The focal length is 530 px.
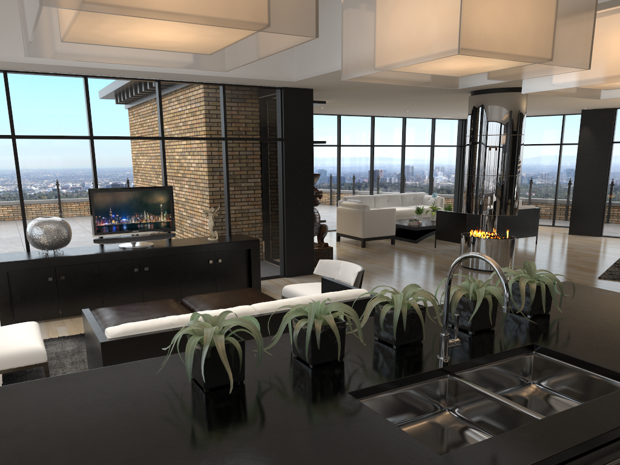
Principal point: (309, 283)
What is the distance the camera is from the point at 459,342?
1.93 metres

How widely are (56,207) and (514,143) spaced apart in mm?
6333

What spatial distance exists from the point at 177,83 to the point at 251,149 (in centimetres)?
130

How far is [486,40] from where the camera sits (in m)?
1.39

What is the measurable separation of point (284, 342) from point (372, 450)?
2.79 feet

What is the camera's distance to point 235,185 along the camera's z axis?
7511 mm

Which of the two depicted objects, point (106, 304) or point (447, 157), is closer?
point (106, 304)

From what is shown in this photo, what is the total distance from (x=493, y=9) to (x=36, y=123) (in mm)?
6109

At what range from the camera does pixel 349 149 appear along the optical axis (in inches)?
510

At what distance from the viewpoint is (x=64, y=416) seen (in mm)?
1539

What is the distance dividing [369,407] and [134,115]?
6019mm

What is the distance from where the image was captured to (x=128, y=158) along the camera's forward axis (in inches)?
265

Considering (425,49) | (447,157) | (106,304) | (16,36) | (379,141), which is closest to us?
(425,49)

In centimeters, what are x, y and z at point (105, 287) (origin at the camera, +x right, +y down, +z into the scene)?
(-239, 4, 623)

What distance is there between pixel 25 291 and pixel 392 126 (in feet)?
33.0

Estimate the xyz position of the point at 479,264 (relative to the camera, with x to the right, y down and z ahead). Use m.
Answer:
(2.67, -0.31, 8.43)

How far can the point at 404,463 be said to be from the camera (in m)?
1.29

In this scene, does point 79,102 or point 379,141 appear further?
point 379,141

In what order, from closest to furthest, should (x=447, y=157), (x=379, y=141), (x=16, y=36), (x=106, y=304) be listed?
(x=16, y=36) < (x=106, y=304) < (x=379, y=141) < (x=447, y=157)

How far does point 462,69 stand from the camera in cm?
178

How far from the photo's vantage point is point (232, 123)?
731cm

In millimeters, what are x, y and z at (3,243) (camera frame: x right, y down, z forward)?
(-3574, -467, 6241)

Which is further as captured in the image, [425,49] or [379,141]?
[379,141]
